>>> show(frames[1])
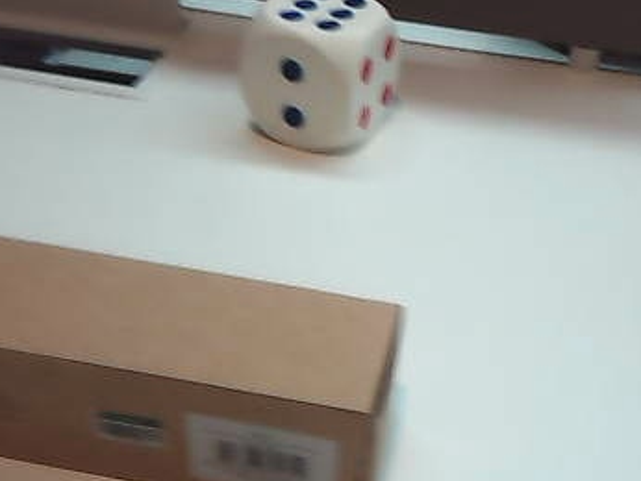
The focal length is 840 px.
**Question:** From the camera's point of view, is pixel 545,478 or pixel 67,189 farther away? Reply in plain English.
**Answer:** Looks like pixel 67,189.

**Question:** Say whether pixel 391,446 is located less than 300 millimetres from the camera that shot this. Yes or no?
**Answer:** no

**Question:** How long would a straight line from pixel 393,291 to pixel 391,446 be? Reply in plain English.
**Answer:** Looks like 108 millimetres.

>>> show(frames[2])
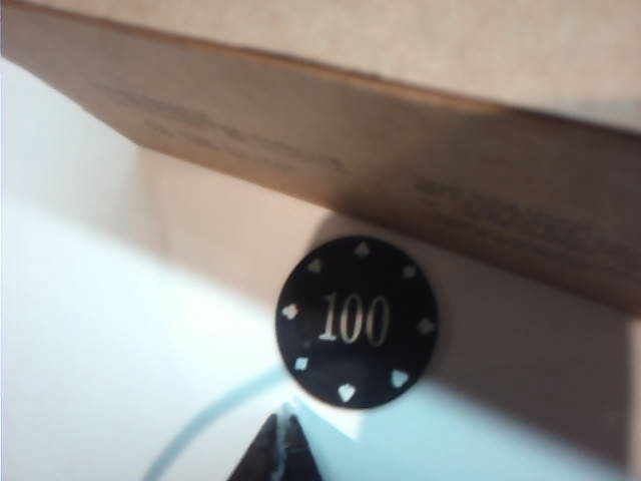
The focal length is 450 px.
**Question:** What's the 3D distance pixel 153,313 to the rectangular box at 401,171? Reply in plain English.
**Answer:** It comes to 84 millimetres.

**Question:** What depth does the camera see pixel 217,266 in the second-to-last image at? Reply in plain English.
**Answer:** It's about 470 millimetres away.

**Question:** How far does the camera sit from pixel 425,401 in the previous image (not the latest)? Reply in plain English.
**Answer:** Looks like 393 millimetres.

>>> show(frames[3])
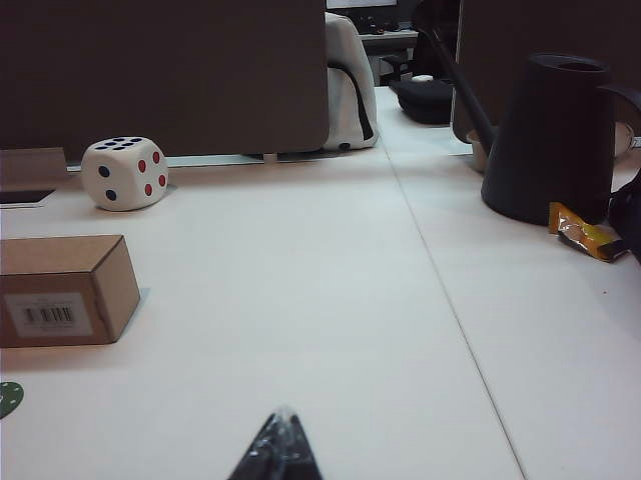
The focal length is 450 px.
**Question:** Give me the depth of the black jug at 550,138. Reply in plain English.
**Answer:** I'd estimate 494 millimetres.

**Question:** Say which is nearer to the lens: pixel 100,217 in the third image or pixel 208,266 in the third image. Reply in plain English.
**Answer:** Looks like pixel 208,266 in the third image.

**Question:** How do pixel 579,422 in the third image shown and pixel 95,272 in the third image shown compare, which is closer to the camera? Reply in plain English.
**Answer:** Pixel 579,422 in the third image shown is nearer.

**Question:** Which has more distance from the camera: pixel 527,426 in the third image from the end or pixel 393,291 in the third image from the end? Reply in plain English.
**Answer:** The more distant is pixel 393,291 in the third image from the end.

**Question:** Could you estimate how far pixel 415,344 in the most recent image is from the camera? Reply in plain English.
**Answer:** I'd say 353 millimetres.

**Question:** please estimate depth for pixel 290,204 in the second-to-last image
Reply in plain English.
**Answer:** The camera is 111 millimetres from pixel 290,204 in the second-to-last image.

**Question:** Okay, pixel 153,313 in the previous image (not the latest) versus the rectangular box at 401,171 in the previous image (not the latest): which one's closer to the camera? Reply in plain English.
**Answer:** The rectangular box at 401,171 in the previous image (not the latest) is nearer the lens.

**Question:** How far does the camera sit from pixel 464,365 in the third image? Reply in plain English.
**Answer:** About 331 millimetres from the camera.

